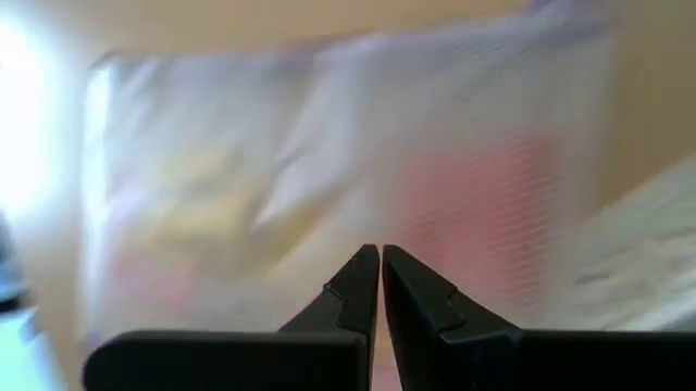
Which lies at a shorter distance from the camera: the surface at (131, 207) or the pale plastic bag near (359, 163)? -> The pale plastic bag near (359, 163).
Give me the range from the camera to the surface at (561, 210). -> 6.1 inches.
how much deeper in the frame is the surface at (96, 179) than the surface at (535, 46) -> 3.9 inches.
